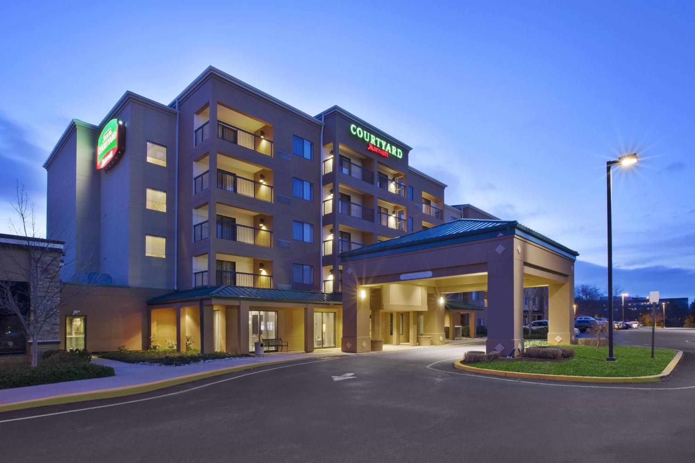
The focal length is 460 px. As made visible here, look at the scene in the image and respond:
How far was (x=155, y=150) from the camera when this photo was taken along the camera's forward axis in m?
30.3

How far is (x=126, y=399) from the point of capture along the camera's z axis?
12148 millimetres

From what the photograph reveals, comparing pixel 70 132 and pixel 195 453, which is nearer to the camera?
pixel 195 453

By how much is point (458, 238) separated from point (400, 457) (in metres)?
15.5

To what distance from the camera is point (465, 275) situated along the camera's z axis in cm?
2411

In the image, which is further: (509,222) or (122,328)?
(122,328)

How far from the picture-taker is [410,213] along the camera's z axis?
142ft

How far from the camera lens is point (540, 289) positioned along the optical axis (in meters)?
74.0

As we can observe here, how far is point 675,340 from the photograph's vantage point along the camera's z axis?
107 feet

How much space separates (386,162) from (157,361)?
25222mm

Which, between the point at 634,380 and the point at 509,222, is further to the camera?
the point at 509,222

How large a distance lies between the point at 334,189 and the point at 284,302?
10.4 meters

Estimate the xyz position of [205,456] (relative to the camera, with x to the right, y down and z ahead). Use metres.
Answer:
(-2.15, 3.40, 6.94)

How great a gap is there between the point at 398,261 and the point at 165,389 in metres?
14.0

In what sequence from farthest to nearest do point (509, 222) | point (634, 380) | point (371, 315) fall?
1. point (371, 315)
2. point (509, 222)
3. point (634, 380)

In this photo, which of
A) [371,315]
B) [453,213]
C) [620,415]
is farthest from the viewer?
[453,213]

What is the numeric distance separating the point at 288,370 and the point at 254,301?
8227mm

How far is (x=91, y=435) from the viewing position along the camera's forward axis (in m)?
8.33

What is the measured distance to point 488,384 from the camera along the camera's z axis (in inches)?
518

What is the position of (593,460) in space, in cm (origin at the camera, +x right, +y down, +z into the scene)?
(342, 320, 641)

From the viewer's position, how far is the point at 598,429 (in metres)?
8.03

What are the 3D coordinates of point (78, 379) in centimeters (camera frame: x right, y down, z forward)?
(-868, 478, 1484)

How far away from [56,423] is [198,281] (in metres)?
19.6
